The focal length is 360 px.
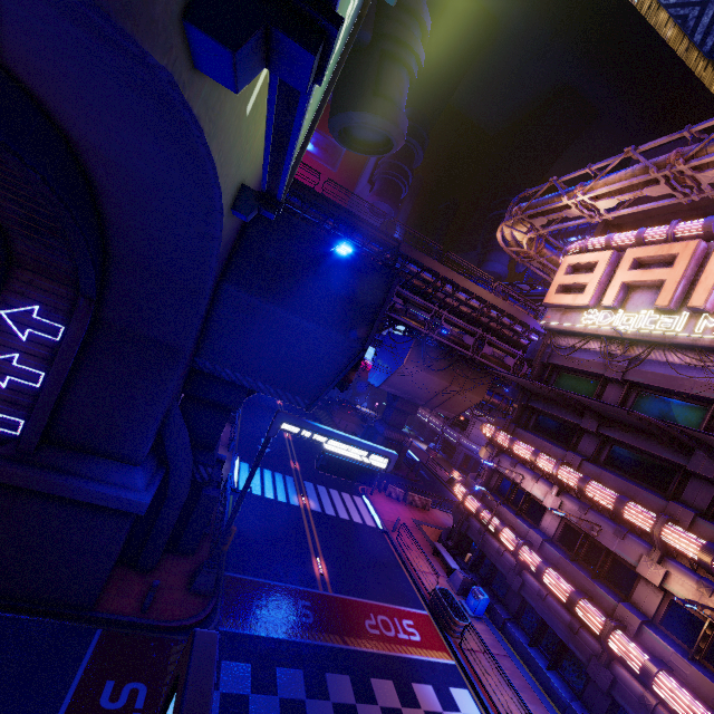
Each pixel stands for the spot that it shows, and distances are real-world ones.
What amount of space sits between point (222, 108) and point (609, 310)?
71.0 ft

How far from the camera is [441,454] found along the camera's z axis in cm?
5753

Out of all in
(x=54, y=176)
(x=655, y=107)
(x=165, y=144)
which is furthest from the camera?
(x=655, y=107)

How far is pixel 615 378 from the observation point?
1869 centimetres

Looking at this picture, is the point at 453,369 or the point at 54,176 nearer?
the point at 54,176

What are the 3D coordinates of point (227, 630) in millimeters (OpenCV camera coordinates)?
(-4494, 9470, 12344)

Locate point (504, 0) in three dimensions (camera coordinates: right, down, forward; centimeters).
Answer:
(2279, -5495, 5503)

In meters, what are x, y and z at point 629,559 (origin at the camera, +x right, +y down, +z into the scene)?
(11.57, 8.59, 15.14)

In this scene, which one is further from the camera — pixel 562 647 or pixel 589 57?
pixel 589 57

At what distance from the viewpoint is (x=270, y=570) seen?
1606 cm

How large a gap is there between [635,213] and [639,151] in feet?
21.0

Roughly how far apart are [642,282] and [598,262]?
3177 mm

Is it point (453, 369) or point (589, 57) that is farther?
point (589, 57)

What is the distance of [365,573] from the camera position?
18891mm

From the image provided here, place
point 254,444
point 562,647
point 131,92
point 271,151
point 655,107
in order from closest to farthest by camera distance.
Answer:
point 131,92 < point 271,151 < point 562,647 < point 254,444 < point 655,107

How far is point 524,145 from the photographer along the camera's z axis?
69.8 m

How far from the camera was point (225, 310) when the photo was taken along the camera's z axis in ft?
37.1

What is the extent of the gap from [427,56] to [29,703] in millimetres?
82193

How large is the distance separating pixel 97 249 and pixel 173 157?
5135mm

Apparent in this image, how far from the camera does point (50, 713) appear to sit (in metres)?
8.39

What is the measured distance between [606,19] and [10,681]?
9242 cm

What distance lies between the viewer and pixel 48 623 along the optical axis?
10.2 meters

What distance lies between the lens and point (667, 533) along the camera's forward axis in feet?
45.0
